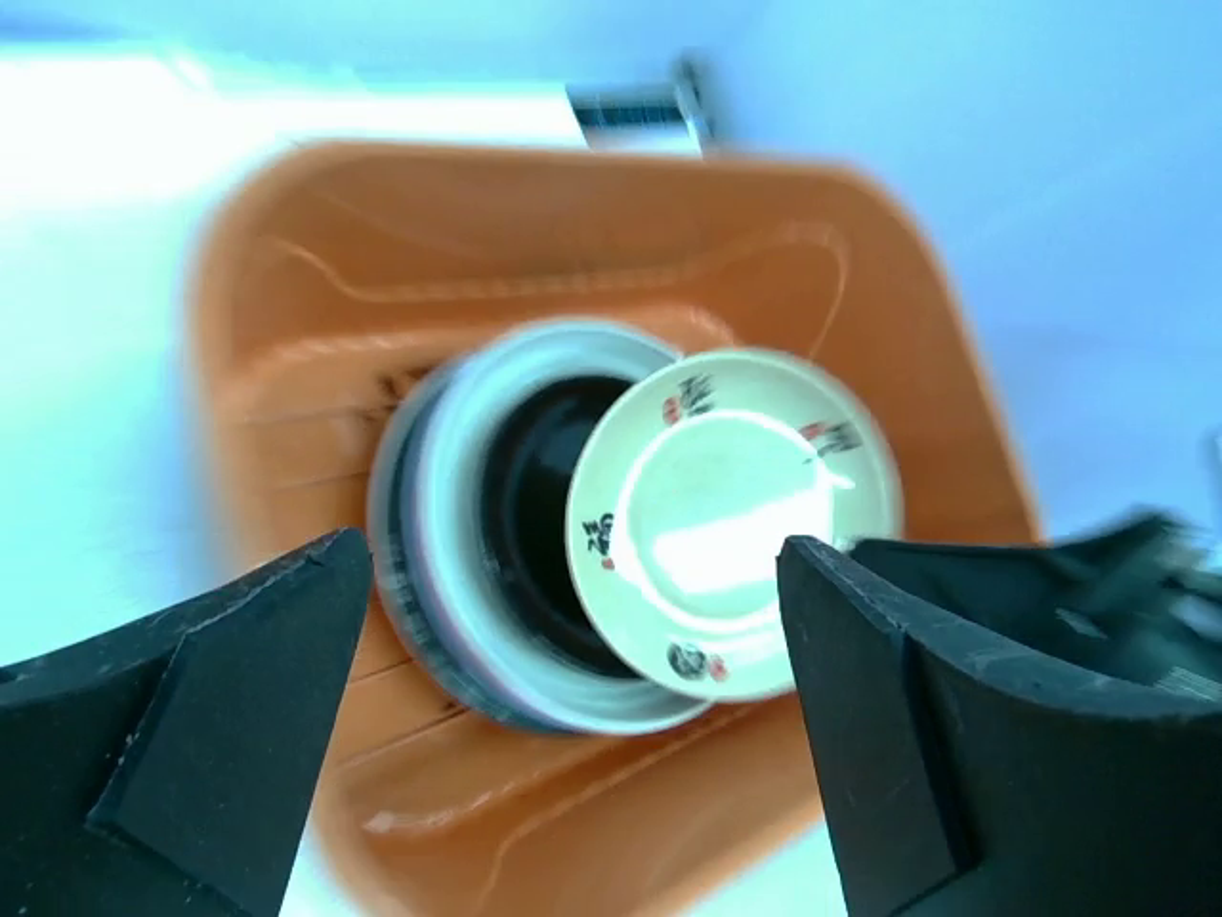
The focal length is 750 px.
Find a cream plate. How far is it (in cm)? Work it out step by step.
Position in the image: (739, 449)
Edge pixels: (624, 659), (821, 370)
Apparent size = √((821 - 624)² + (659 - 370)²) = 350 px
Real size ≈ 15.7 cm
Depth = focal length × real size / apparent size = 750 × 15.7 / 350 = 33.6 cm
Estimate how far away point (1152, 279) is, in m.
0.447
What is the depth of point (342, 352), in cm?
37.2
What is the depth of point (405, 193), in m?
0.282
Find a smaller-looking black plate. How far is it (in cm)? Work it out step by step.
Position in the image: (537, 444)
Edge pixels: (553, 385), (560, 654)
Apparent size = √((560 - 553)² + (654 - 385)²) = 269 px
Real size ≈ 12.7 cm
Depth = focal length × real size / apparent size = 750 × 12.7 / 269 = 35.4 cm
